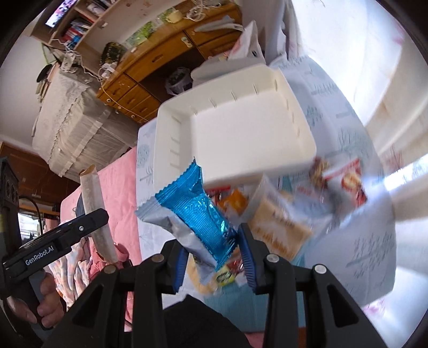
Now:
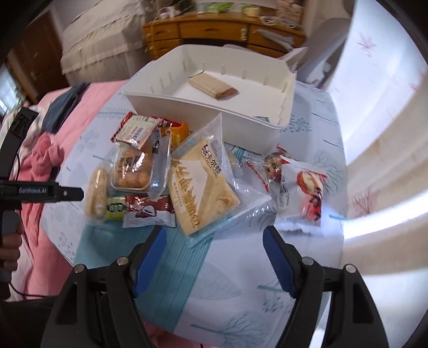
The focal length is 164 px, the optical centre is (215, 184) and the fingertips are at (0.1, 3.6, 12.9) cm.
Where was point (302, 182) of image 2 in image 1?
[346, 186]
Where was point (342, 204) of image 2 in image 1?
[377, 166]
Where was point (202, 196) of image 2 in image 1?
[287, 241]
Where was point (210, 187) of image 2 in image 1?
[290, 234]
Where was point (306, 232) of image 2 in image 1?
[361, 213]
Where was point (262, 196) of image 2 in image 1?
[324, 217]
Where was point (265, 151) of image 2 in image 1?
[305, 169]
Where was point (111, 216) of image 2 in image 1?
[224, 284]
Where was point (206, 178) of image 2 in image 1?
[285, 230]
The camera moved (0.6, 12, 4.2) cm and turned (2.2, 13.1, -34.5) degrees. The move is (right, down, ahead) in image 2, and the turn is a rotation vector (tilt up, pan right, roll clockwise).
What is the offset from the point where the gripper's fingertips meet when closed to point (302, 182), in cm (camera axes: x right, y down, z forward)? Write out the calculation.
In image 1: (346, 186)
Lens distortion: too large to triangulate
Depth ≈ 19.7 cm
Right of the camera ≈ 11.7 cm
Down from the camera ≈ -0.3 cm
From the fingertips = (right, down, depth) − fingertips = (11.7, -0.3, 19.7) − (0.1, 3.6, 12.9) = (11.6, -3.9, 6.8) cm
Would closing now pinch that exact spot? no
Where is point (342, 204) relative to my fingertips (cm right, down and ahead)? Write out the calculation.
In image 1: (377, 166)
Lens distortion: too large to triangulate
Depth ≈ 24.3 cm
Right of the camera ≈ 24.4 cm
Down from the camera ≈ 3.8 cm
From the fingertips = (right, down, depth) − fingertips = (24.4, 3.8, 24.3) − (0.1, 3.6, 12.9) = (24.3, 0.2, 11.4) cm
Would closing now pinch that exact spot? no
